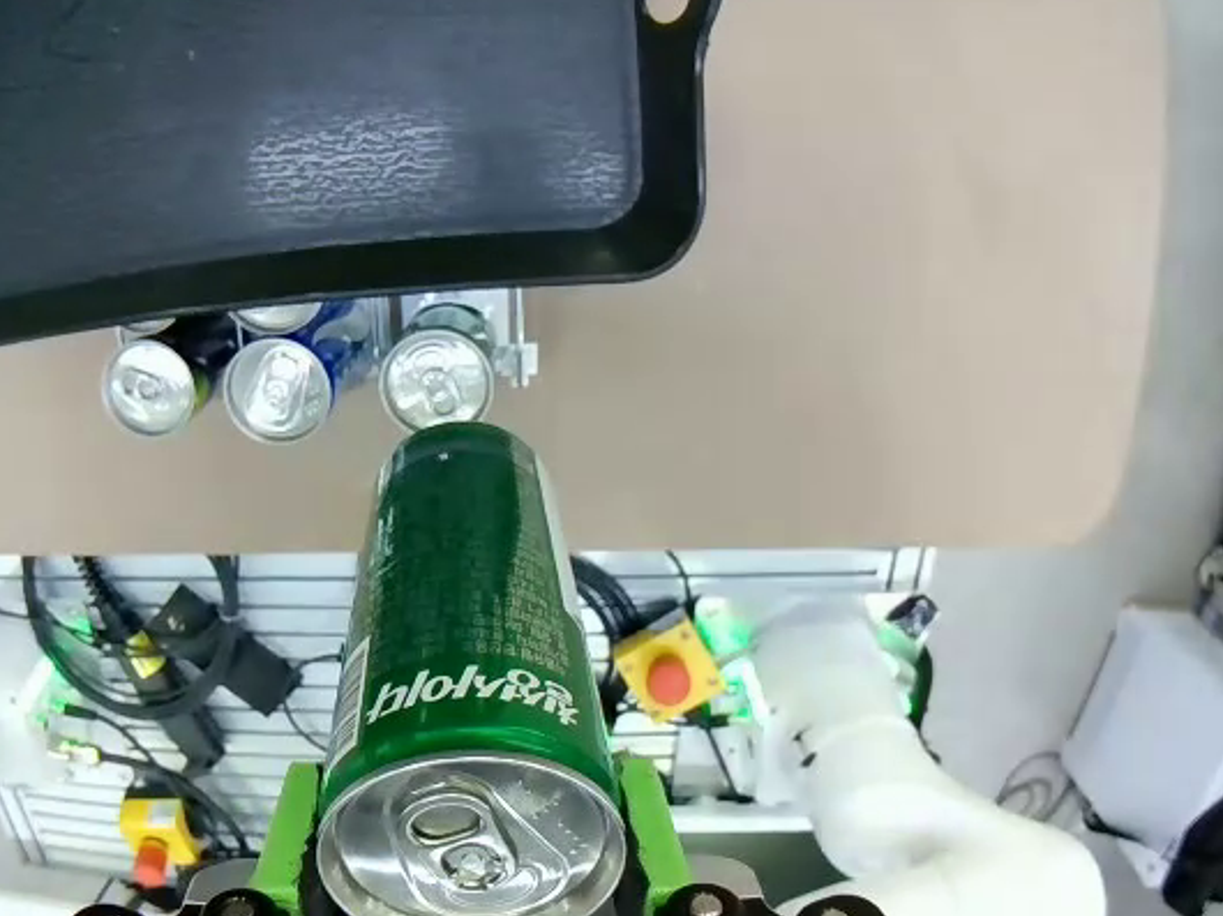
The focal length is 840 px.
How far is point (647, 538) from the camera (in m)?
0.567
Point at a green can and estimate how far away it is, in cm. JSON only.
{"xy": [471, 829], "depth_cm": 11.5}
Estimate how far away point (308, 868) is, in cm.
11.3
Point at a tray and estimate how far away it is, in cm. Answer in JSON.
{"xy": [107, 144], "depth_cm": 30.3}
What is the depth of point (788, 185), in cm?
46.0
